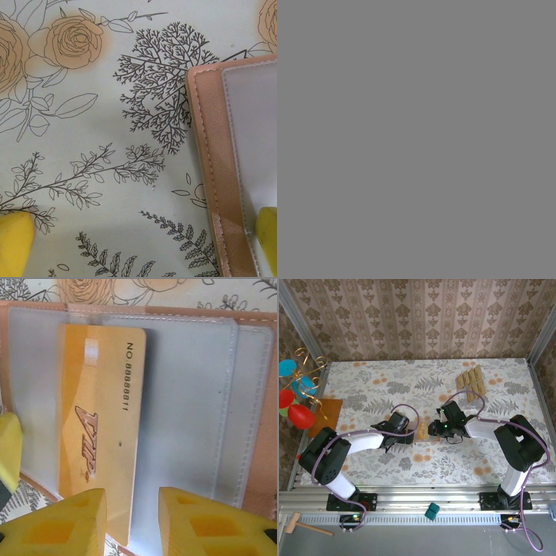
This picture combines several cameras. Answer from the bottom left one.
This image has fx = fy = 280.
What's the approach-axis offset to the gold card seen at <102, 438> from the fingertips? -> ~0.026 metres
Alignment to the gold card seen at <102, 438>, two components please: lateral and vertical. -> 0.012 metres to the left, 0.008 metres up
